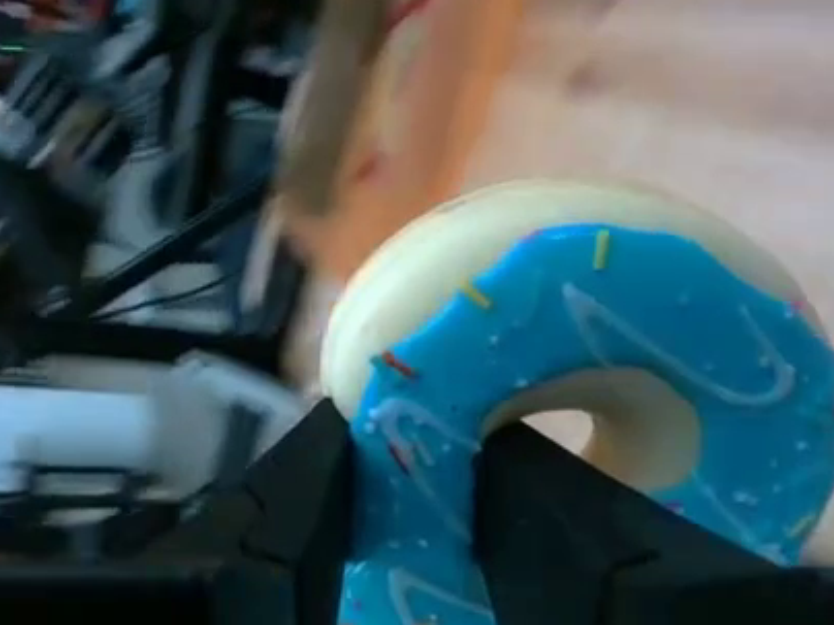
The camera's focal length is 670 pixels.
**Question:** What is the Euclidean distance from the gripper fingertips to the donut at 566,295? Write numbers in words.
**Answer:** Four centimetres

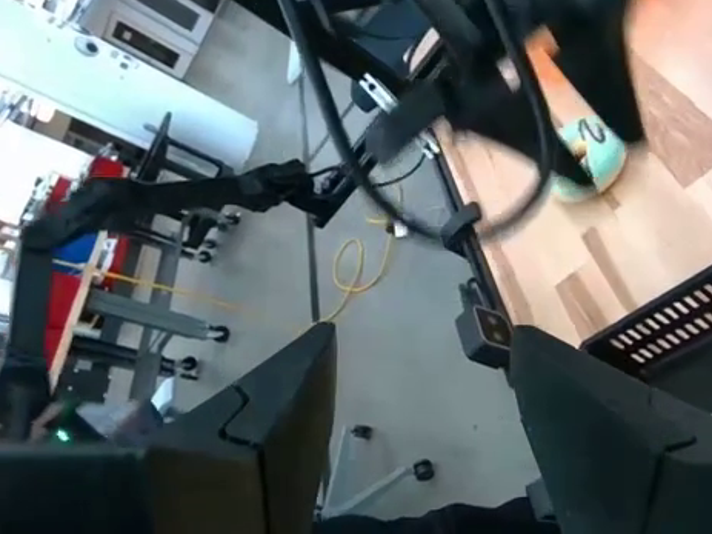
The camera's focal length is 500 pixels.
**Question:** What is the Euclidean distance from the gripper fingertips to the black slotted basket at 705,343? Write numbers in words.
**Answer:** Thirty-one centimetres

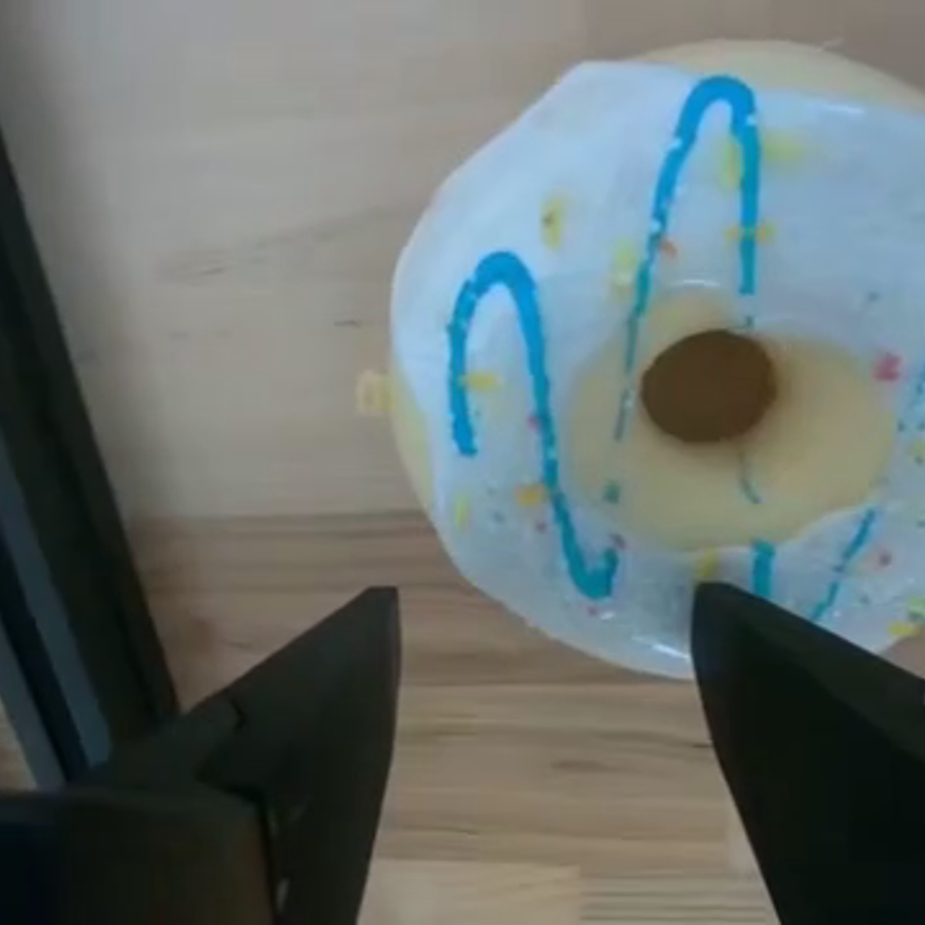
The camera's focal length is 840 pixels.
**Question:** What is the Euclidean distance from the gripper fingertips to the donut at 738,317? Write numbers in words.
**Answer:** Four centimetres

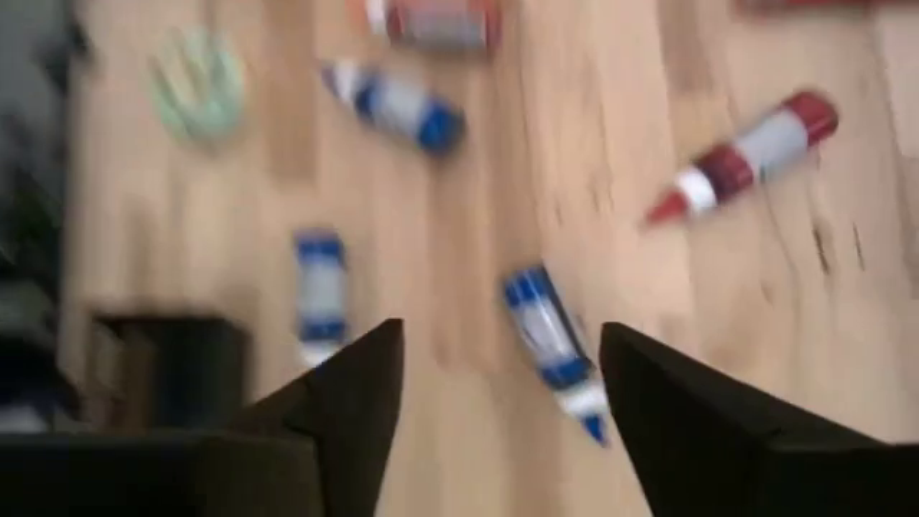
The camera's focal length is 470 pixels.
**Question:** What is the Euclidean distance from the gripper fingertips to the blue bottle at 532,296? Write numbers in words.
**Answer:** Eighteen centimetres

